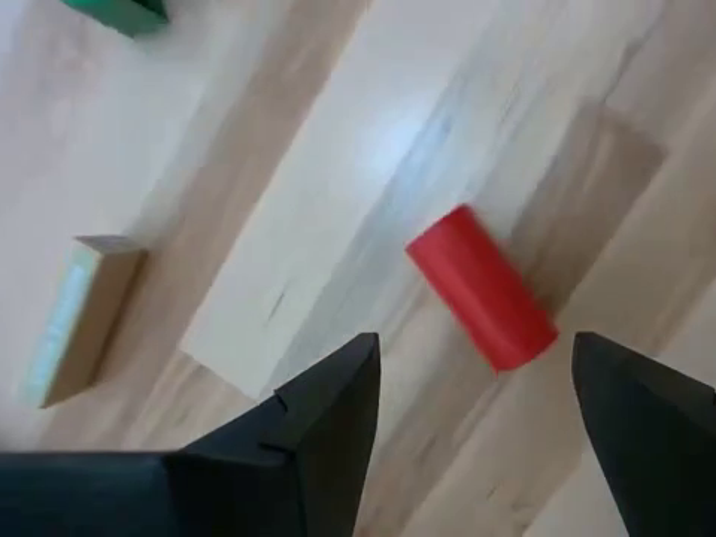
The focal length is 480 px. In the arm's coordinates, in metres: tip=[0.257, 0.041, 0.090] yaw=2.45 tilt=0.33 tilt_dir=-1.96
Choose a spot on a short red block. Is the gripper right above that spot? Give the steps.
Short red block: at (481, 287)
Where the gripper would land: (478, 320)
Gap right in the picture ≈ 0.002 m
Gap up in the picture ≈ 0.012 m
Picture right, in the arm's axes = (cos(yaw), sin(yaw)) = (cos(2.45), sin(2.45)) = (-0.770, 0.638)
Picture up, in the arm's axes = (-sin(yaw), cos(yaw)) = (-0.638, -0.770)
Move = gap right × picture right + gap up × picture up = 0.002 × (-0.770, 0.638) + 0.012 × (-0.638, -0.770) = (-0.009, -0.008) m
Target = tip + move = (0.257, 0.041) + (-0.009, -0.008) = (0.248, 0.033) m
Distance to move = √((-0.009)² + (-0.008)²) = 0.012 m
Lined up (within 0.02 m)? 0.012 < 0.02, so yes
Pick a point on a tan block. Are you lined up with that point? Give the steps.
Tan block: at (82, 316)
Where the gripper would land: (478, 320)
Gap right in the picture ≈ -0.166 m
Gap up in the picture ≈ -0.001 m
Picture right, in the arm's axes = (cos(yaw), sin(yaw)) = (cos(2.45), sin(2.45)) = (-0.770, 0.638)
Picture up, in the arm's axes = (-sin(yaw), cos(yaw)) = (-0.638, -0.770)
Move = gap right × picture right + gap up × picture up = -0.166 × (-0.770, 0.638) + (-0.001) × (-0.638, -0.770) = (0.128, -0.105) m
Target = tip + move = (0.257, 0.041) + (0.128, -0.105) = (0.385, -0.064) m
Distance to move = √(0.128² + (-0.105)²) = 0.166 m
Lined up (within 0.02 m)? 0.166 ≥ 0.02, so no
